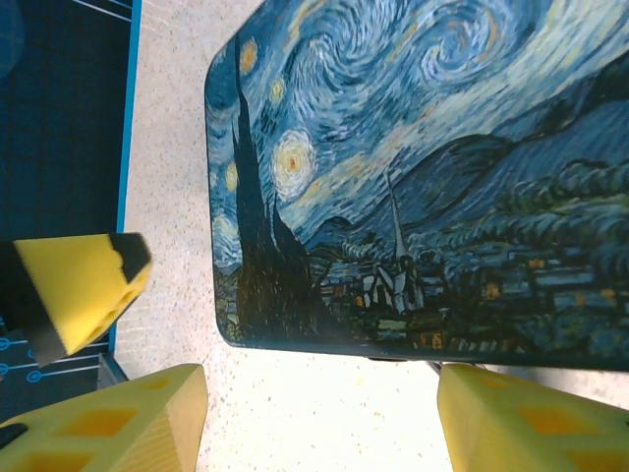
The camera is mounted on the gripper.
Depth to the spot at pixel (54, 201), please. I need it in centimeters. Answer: 54.8 centimeters
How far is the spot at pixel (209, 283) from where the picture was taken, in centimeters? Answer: 33.4 centimeters
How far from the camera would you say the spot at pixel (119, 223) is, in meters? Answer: 0.587 meters
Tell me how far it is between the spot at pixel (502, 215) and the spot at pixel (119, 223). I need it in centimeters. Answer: 61.4 centimeters
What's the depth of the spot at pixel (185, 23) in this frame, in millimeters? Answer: 395 millimeters
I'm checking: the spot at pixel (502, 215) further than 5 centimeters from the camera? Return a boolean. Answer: true
